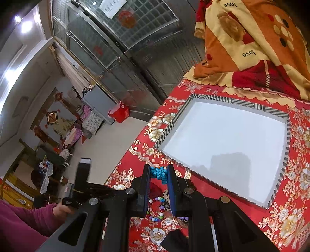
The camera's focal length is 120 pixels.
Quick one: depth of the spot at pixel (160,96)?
136.2 centimetres

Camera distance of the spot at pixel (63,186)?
284.4 centimetres

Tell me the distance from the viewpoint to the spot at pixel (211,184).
23.4 centimetres

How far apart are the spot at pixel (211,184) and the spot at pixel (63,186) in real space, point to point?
442.2 centimetres

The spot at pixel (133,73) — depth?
111.5 centimetres

